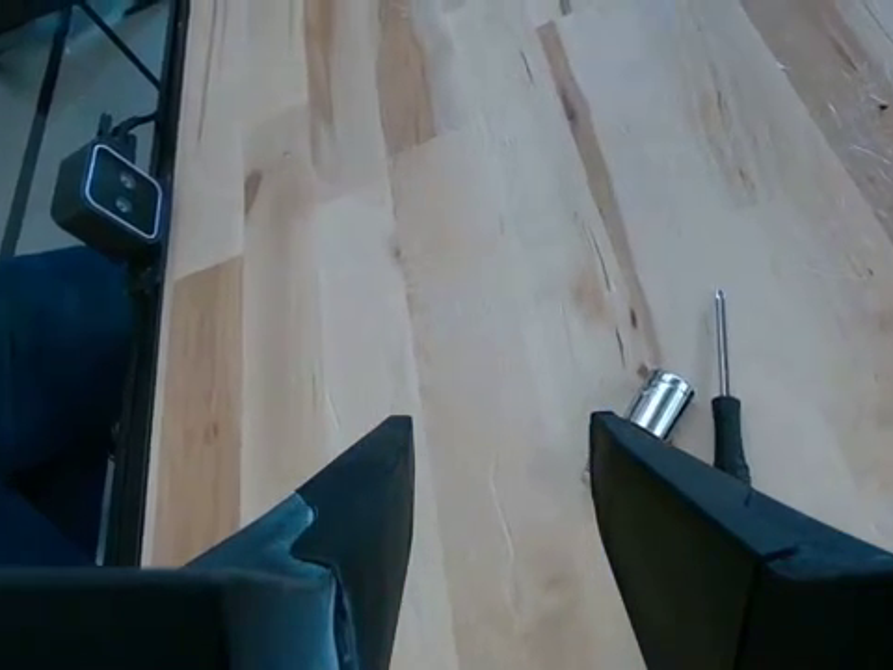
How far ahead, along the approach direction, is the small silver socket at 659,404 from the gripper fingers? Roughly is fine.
9 cm

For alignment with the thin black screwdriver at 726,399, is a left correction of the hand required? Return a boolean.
false

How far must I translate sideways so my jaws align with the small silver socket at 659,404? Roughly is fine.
right: 6 cm

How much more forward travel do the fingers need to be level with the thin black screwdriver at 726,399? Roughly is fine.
8 cm

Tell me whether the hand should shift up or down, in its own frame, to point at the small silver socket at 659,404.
down

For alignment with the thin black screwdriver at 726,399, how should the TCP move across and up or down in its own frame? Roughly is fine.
right: 8 cm, down: 3 cm

